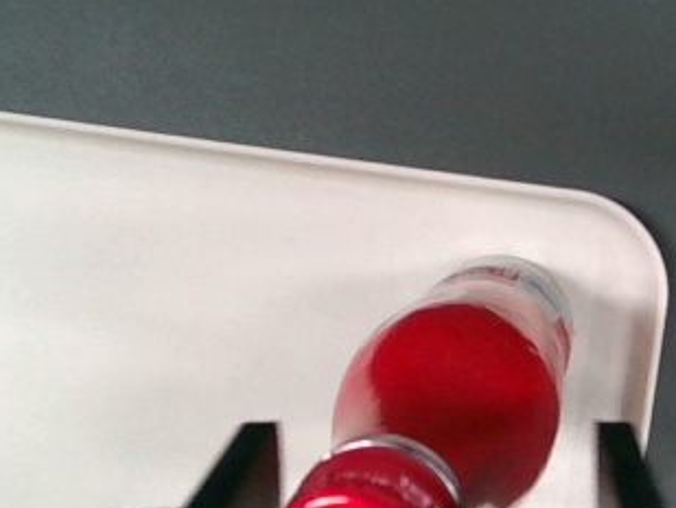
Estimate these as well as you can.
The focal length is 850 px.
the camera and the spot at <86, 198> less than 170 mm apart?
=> Nope.
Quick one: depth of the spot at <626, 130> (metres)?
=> 0.291 m.
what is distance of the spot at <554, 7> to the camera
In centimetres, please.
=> 29.3 cm.
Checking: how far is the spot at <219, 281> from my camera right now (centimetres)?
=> 33.6 cm.
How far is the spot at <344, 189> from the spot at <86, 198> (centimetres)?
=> 10.3 cm.
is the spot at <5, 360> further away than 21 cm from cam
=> Yep.
